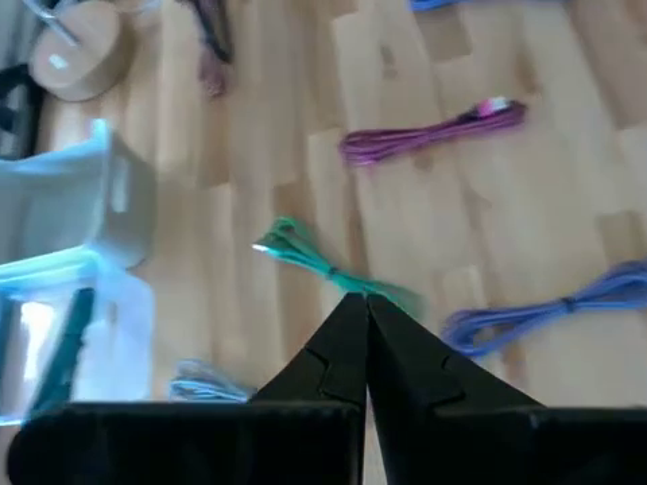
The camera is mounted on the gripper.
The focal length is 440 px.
1. The surface at column 272, row 282 is how far from the surface at column 314, row 115? In centimetres, please. Answer in JSON.
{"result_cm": 18.2}
2. Please report the distance between the lens and the surface at column 193, row 24. In centimetres, please. Answer in JSON.
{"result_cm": 56.8}
3. Which of the surface at column 314, row 115 or the surface at column 550, row 165 is the shorter distance from the camera? Answer in JSON.
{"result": "surface at column 550, row 165"}
4. Please report the distance between the lens and the surface at column 272, row 282. In centimetres, please. Answer in JSON.
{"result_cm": 40.8}
5. How far is the surface at column 194, row 120 from me, looking through this camera? In centimetres, please. Answer in JSON.
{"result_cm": 50.8}
6. At what distance from the camera does the surface at column 113, row 361 appear? In centimetres, please. Answer in JSON.
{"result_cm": 37.5}
